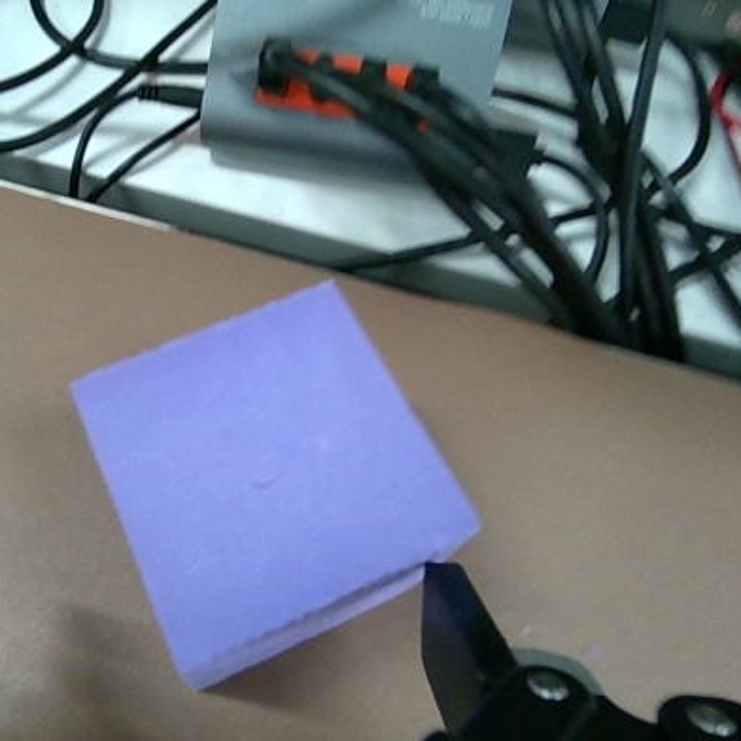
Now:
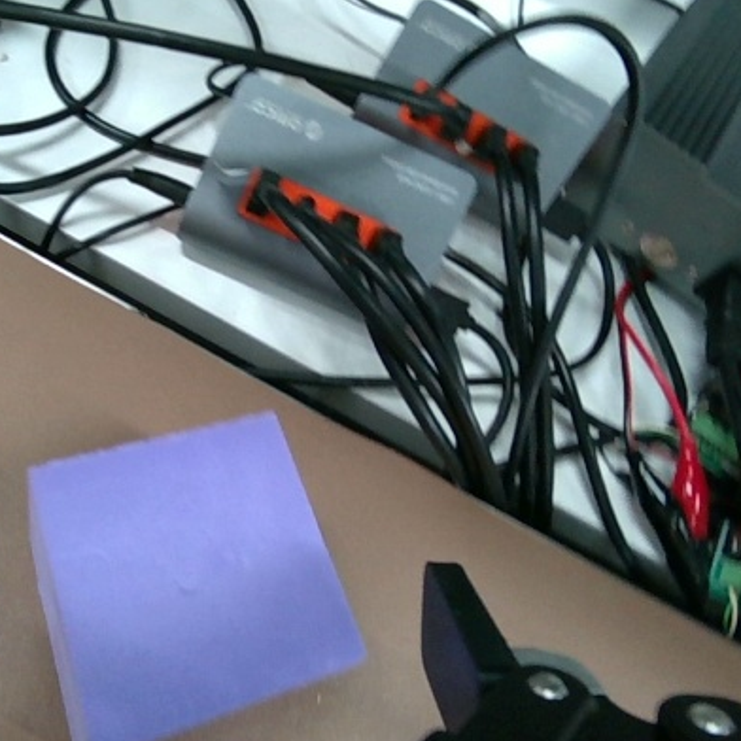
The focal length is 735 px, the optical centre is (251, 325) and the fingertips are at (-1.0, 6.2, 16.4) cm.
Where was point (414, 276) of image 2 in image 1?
[461, 105]
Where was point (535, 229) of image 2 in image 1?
[597, 39]
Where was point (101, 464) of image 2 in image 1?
[145, 365]
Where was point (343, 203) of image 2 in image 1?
[364, 53]
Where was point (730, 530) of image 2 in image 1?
out of view
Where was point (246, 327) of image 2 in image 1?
[297, 223]
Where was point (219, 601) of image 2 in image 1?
[299, 490]
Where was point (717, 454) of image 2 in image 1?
out of view
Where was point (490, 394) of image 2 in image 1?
[583, 229]
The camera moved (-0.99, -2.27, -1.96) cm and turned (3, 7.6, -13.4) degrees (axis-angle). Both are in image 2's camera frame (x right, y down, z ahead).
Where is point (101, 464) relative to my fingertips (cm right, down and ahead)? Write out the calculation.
Same point in image 1: (145, 365)
Lens distortion: small
With the camera's turn undone = (145, 365) rotated by (-3, -7.6, 13.4) degrees = (32, 367)
Shift in y = 367 - 464 = -97 px
Pixels from centre = 367 - 325 = 42 px
Depth = (focal length * move down - pixels from centre * move ahead) / shift = (735 * (-2.27) - 42 * (-1.96)) / (-97) = (-1668.45 - (-82.32)) / (-97) = -1586.13 / (-97) = 16.4 cm
Right of the camera = (x - centre x) * depth / focal length = (101 - 251) * 16.4 / 735 = -3.3 cm
Down from the camera = (y - centre y) * depth / focal length = (464 - 325) * 16.4 / 735 = 3.1 cm
From the fingertips = (right, down, depth) - fingertips = (-3.3, 3.1, 16.4) - (-1.0, 6.2, 16.4) = (-2.3, -3.1, 0.0) cm
Would the fingertips close on that exact spot? no
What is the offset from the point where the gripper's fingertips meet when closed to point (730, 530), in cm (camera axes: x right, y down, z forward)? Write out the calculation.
Same point in image 1: out of view, so can't triangulate
Estimated depth: about 26.5 cm
Right of the camera: about 17.5 cm
Down from the camera: about 7.5 cm
From the fingertips = (right, down, depth) - fingertips = (17.5, 7.5, 26.5) - (-1.0, 6.2, 16.4) = (18.5, 1.3, 10.1) cm
Would the fingertips close on that exact spot? no
